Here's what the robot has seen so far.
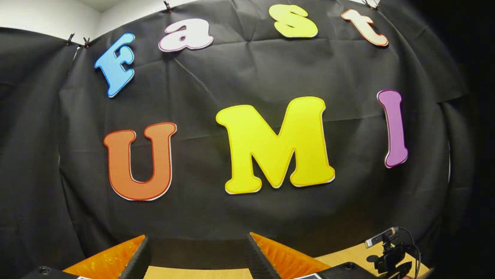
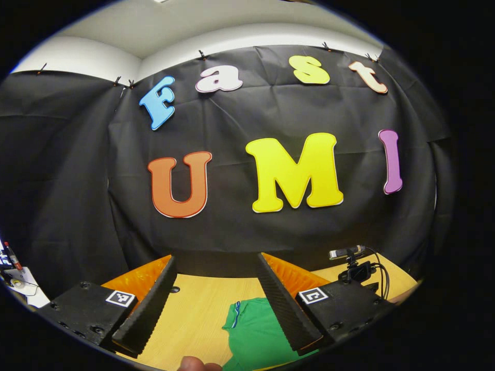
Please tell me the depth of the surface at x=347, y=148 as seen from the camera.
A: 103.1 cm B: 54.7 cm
B: 54.7 cm
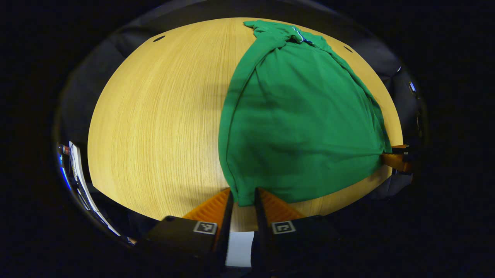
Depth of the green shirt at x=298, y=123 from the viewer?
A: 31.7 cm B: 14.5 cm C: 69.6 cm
B: 14.5 cm
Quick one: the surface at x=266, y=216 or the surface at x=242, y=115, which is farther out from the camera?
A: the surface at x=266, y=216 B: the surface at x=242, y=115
B: the surface at x=242, y=115
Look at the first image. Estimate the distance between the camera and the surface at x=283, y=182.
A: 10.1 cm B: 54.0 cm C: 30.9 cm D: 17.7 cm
B: 54.0 cm
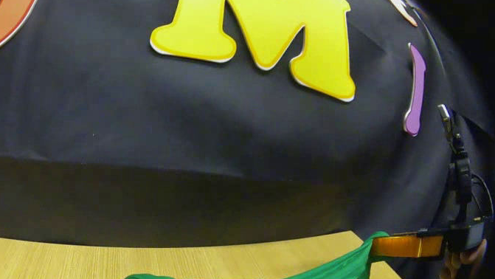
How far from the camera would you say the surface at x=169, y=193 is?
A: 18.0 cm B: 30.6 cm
B: 30.6 cm
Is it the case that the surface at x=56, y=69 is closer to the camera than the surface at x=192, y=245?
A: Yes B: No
A: Yes
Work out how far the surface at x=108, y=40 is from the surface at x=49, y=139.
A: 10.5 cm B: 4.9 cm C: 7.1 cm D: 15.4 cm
D: 15.4 cm
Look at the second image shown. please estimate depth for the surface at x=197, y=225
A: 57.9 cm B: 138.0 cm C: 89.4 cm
A: 57.9 cm
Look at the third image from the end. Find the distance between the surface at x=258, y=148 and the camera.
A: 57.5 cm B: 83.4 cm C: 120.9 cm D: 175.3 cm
A: 57.5 cm
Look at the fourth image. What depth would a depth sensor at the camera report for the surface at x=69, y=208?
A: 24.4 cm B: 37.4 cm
A: 24.4 cm
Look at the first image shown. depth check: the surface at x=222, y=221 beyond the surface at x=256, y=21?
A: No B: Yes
A: No
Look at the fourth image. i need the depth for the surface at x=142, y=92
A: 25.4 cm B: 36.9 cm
A: 25.4 cm
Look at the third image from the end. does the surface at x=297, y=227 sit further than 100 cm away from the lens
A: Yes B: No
B: No
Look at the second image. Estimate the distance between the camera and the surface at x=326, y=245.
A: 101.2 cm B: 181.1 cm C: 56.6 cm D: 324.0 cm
C: 56.6 cm
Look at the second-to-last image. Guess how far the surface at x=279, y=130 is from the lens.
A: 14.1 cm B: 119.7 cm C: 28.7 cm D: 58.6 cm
A: 14.1 cm
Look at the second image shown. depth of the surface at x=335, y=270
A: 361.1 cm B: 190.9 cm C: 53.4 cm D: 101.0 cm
C: 53.4 cm
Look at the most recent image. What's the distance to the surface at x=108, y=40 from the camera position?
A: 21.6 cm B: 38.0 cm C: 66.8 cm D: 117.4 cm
A: 21.6 cm
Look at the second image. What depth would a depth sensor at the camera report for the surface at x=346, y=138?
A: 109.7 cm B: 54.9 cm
B: 54.9 cm
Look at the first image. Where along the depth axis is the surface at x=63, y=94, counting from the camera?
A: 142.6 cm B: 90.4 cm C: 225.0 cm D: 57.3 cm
D: 57.3 cm
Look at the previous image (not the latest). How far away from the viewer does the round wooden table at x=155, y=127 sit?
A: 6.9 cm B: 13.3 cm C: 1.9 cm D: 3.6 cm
B: 13.3 cm
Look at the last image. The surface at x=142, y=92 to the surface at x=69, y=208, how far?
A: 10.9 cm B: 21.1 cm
B: 21.1 cm
